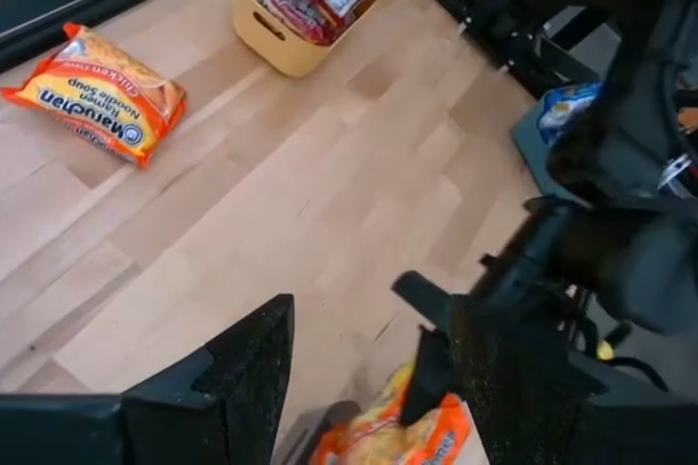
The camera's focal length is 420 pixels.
The orange packet at x=122, y=105 — depth? Answer in a sentence. -> It's 41.1 centimeters away.
Which way should you move, and how far in each direction, so you point directly at the orange packet at x=122, y=105? Reply in plain English. -> 21.8 centimeters to the left and 3.8 centimeters up to line up with the orange packet at x=122, y=105.
